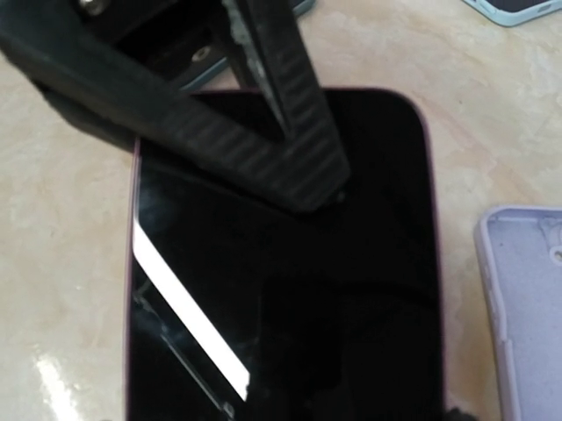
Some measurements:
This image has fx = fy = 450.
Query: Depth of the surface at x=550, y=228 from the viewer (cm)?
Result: approx. 20.7 cm
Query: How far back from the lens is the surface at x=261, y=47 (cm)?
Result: approx. 9.2 cm
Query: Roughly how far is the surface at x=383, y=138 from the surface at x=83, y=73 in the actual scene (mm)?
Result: approx. 67 mm
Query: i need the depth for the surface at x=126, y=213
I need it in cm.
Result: approx. 21.6 cm
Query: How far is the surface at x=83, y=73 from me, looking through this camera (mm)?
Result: approx. 80 mm
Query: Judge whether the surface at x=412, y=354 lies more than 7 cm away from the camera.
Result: yes
